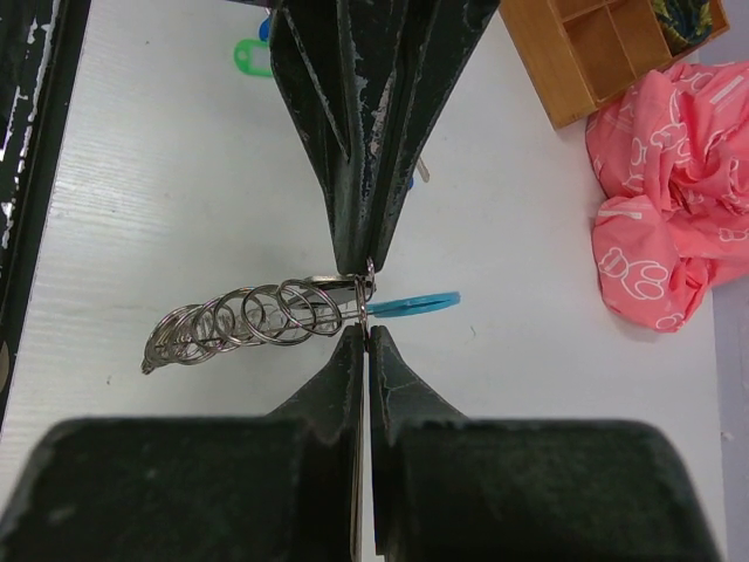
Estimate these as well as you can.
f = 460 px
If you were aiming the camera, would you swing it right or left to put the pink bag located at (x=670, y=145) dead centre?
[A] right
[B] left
[A] right
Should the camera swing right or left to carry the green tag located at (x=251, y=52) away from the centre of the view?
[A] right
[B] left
[A] right
